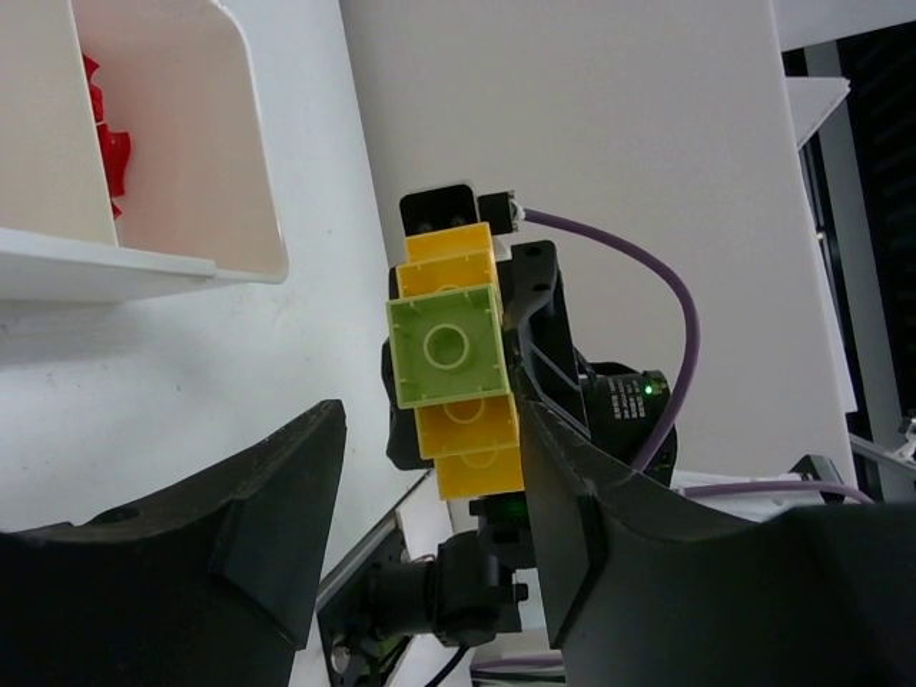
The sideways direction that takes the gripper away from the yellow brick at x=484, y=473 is left.
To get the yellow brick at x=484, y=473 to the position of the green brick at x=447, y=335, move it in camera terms 1.2 centimeters to the left, 4.7 centimeters up and 2.5 centimeters back.
